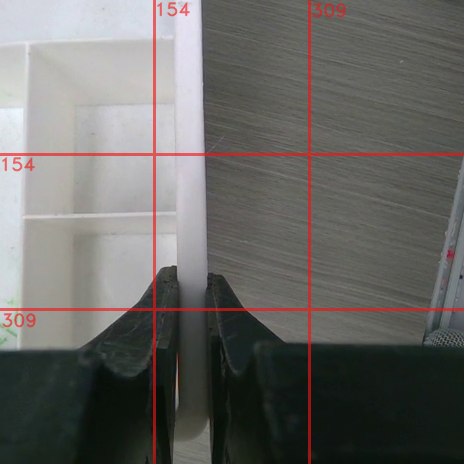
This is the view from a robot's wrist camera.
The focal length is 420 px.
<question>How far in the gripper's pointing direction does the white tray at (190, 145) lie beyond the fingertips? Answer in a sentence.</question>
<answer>Along the tool axis, the white tray at (190, 145) sits beyond the tool tip by 0.022 m.</answer>
